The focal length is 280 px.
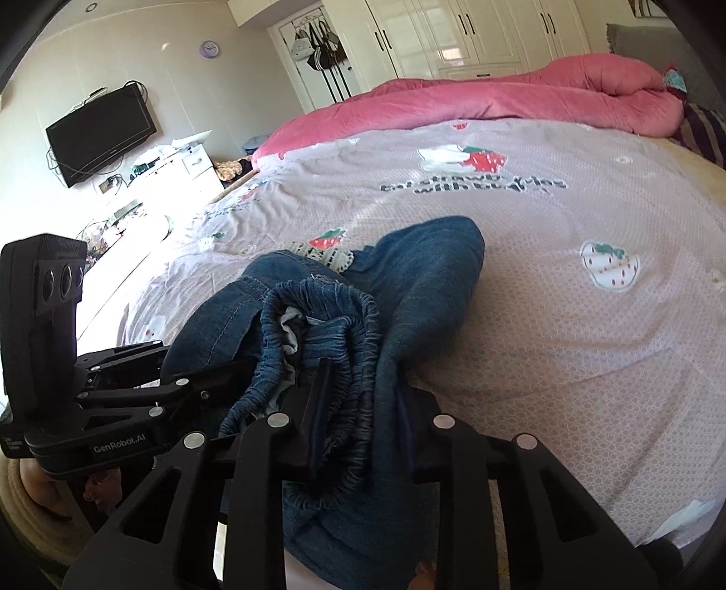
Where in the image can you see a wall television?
(102,134)

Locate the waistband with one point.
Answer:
[345,327]

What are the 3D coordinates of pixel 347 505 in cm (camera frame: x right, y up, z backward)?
(-0.5, -7.8, -8.4)

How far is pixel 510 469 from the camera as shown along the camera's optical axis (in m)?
0.057

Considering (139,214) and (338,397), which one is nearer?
(338,397)

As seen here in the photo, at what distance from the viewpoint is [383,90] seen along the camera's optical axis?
1157 millimetres

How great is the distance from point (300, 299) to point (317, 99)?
373.0 centimetres

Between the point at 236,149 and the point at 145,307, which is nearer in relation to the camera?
the point at 145,307

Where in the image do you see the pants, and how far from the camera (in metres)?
[422,282], 0.131 metres

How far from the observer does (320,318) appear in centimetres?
12.8

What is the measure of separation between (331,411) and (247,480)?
49 mm

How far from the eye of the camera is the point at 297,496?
0.082 m

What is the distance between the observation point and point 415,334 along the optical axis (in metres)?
0.113

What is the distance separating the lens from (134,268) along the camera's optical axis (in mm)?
1125

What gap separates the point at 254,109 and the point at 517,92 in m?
2.714

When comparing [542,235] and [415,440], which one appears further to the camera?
[542,235]

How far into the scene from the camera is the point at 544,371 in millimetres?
122

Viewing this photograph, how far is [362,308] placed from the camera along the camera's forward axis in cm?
11.9

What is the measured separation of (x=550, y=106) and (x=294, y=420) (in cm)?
79.1

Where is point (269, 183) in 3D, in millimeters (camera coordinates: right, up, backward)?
(-245, 313, -681)

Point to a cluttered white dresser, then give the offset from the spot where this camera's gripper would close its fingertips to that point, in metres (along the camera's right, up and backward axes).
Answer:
(182,164), offset (-1.124, 0.890, -1.215)
